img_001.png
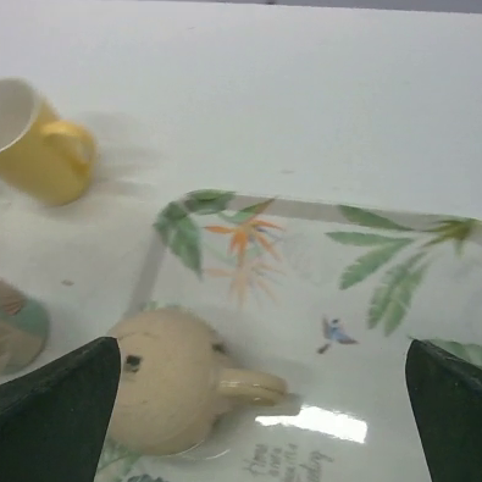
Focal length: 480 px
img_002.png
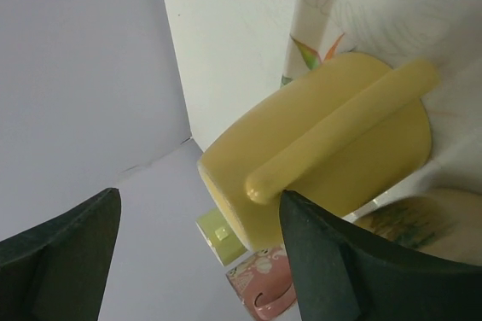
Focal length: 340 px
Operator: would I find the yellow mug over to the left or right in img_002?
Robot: Right
